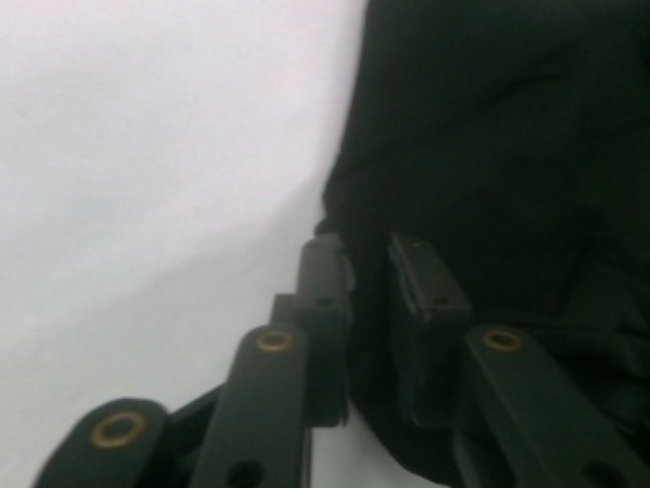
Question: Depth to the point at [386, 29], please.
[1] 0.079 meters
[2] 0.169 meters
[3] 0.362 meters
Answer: 2

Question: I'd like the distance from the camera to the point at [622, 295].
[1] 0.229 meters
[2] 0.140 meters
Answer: 2

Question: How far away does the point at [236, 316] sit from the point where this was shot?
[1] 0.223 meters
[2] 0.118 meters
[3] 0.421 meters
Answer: 2

